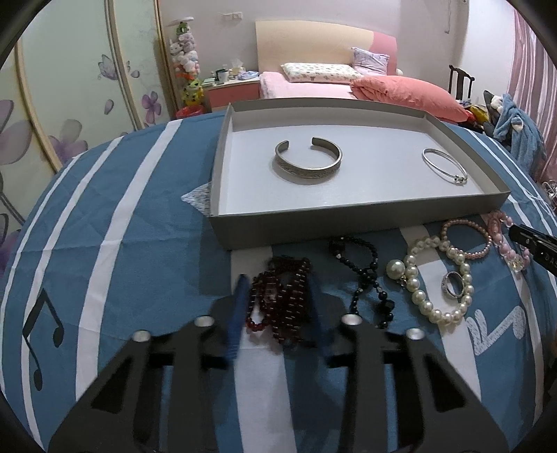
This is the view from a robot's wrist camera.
### Does the camera see the wide silver cuff at pixel [308, 160] from a shorter distance than the grey tray at pixel [348, 223]?
no

### Can you tell how far the point at [440, 168] is from the camera? Measure in meters. Number only.
0.211

### How much farther away does the point at [288, 138] sit than the point at [338, 287]? Measure in meters. Number only.
0.114

### Which of the two, the point at [245, 261] or the point at [408, 141], is further from the camera?
point at [408, 141]

### between the point at [153, 181] and the point at [216, 110] which is further from camera
point at [216, 110]

### Measure the straight-line distance from the point at [153, 181] to the grey tray at pixel [348, 223]. Measure in meters. Number only.
0.201

### Kindly provide the distance between the wide silver cuff at pixel [308, 160] and the point at [408, 141]. Measure in meters. Number only.
0.169

### Give the 3D distance separating the point at [338, 287] and the point at [288, 138]. Measure in meters. Number only.
0.184

